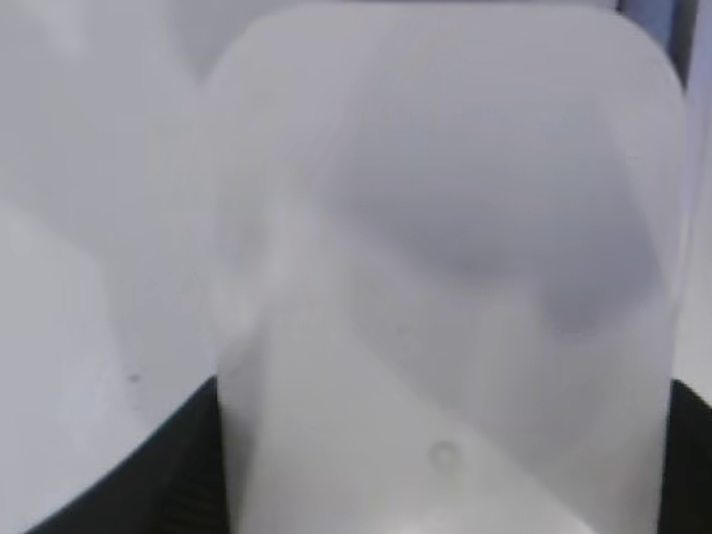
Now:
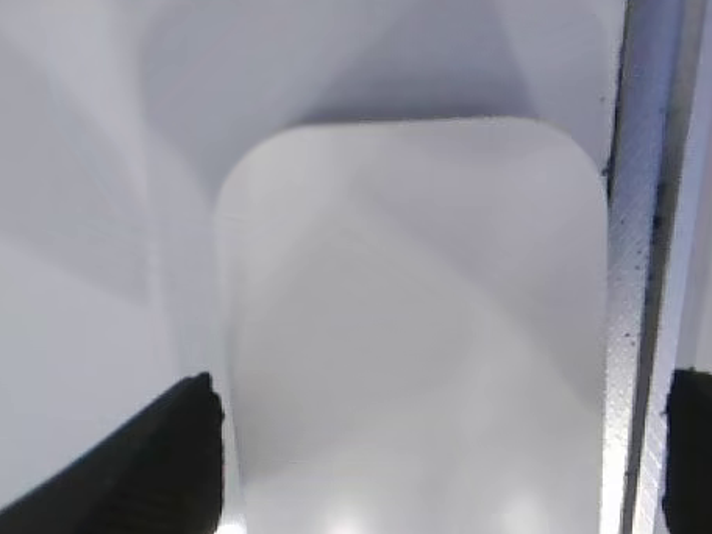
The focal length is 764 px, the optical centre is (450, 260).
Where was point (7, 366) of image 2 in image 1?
out of view
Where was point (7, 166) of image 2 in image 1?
out of view
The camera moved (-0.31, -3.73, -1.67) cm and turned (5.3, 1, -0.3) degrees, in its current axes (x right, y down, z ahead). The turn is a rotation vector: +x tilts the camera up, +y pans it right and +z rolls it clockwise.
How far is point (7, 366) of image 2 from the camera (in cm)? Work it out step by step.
Match in image 1: out of view, so can't triangulate
Depth: about 16.4 cm
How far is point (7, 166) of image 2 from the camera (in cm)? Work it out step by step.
Match in image 1: out of view, so can't triangulate
Depth: about 15.0 cm
